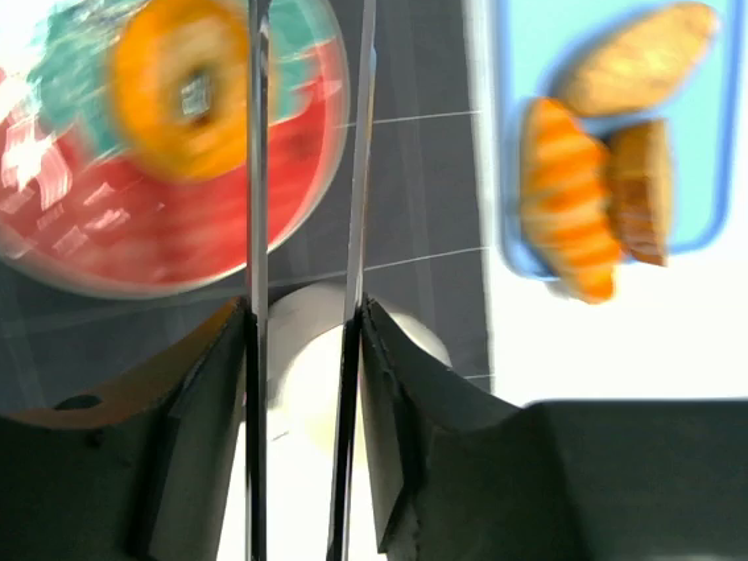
(1) If you kept only the pixel columns with index below width / 2, would the orange croissant still be visible?
Solution: no
(2) Of the left or right border of the picture, which does the orange croissant sit away from?
Solution: left
